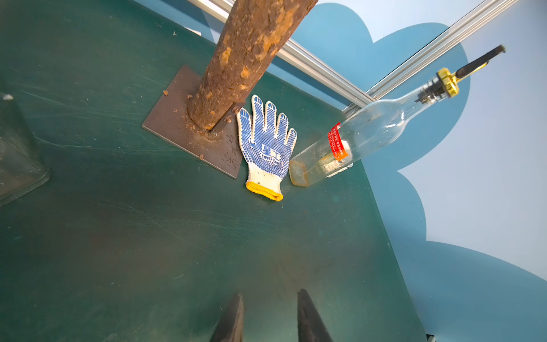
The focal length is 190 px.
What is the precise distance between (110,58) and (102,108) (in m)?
0.074

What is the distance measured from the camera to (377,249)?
1.694 ft

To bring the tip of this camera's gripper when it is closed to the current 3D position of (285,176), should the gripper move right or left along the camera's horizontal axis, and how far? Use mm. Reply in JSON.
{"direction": "right", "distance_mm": 30}

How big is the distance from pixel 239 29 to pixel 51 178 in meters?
0.216

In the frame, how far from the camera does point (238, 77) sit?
20.8cm

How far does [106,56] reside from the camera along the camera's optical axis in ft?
0.799

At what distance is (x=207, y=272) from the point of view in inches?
9.28

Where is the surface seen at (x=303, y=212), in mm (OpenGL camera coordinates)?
(67, -50, -380)

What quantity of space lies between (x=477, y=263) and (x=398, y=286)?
0.182 metres

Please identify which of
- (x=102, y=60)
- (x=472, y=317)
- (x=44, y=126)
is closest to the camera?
(x=44, y=126)

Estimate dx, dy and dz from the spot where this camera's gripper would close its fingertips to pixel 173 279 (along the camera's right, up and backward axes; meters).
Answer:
(-0.106, -0.046, -0.117)

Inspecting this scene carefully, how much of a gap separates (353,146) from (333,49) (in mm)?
324

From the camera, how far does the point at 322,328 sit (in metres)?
0.072

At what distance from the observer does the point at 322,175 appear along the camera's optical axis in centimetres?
36.5

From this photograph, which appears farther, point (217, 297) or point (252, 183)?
point (252, 183)

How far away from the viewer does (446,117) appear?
1.689 ft

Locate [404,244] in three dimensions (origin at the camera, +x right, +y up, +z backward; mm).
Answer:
(405, -163, -573)

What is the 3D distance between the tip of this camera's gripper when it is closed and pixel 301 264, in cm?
25.8

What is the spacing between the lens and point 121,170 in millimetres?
214

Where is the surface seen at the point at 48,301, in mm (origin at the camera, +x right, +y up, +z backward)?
(-180, -87, -155)

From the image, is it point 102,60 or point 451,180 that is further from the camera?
point 451,180

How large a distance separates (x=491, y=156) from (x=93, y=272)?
75.4 centimetres

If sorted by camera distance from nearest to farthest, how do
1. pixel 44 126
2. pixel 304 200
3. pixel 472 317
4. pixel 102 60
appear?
1. pixel 44 126
2. pixel 102 60
3. pixel 304 200
4. pixel 472 317

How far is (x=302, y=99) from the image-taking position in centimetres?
52.5

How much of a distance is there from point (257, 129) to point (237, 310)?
0.318 m

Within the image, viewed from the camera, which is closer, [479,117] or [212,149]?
[212,149]

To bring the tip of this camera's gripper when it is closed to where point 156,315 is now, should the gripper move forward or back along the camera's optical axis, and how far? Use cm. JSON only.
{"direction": "forward", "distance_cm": 9.8}
